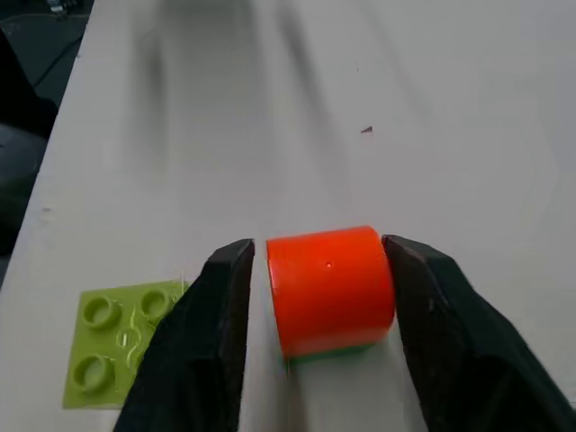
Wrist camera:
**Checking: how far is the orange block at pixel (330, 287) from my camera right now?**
9.2 centimetres

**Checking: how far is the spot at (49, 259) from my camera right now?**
15.3 centimetres

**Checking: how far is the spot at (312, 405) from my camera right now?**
11.5 centimetres

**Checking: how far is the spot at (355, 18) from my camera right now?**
22.6 centimetres

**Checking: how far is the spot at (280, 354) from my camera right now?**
12.2 centimetres

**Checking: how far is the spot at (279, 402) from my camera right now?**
11.6 centimetres

